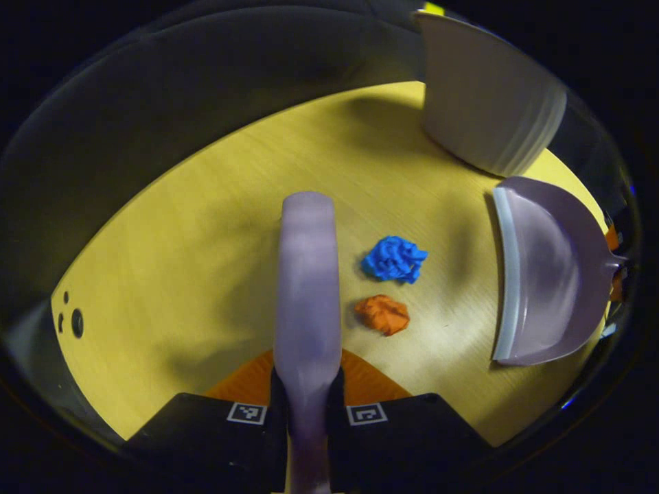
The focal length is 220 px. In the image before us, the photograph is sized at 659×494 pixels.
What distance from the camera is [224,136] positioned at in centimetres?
26.3

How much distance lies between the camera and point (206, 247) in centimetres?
17.7

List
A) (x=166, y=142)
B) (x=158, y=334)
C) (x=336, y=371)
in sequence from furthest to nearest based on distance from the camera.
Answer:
(x=166, y=142)
(x=158, y=334)
(x=336, y=371)

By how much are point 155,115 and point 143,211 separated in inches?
5.79

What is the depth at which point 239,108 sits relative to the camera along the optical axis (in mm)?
242

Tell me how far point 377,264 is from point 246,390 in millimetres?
124

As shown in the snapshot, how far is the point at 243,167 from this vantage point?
0.22 metres

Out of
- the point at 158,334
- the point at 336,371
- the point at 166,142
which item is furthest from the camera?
the point at 166,142

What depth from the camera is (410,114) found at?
284mm

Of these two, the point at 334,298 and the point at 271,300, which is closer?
the point at 334,298

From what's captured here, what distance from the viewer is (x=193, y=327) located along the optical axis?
145 mm

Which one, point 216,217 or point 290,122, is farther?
point 290,122

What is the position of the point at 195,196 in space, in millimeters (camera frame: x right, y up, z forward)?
(-147, 66, 207)

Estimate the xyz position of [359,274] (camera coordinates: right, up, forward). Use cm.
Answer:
(2.3, -2.4, 16.7)

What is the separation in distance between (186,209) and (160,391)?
8.57 inches

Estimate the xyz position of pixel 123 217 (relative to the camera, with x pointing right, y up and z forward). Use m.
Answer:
(-0.283, 0.049, 0.201)

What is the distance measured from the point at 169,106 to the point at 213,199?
6.56 inches

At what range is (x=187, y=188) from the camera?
214 mm

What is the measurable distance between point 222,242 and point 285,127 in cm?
20.4

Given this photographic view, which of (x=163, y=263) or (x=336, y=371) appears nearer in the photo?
(x=336, y=371)

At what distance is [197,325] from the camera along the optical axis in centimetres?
14.6

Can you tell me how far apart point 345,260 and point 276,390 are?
11.8 cm

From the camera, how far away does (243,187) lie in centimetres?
20.8
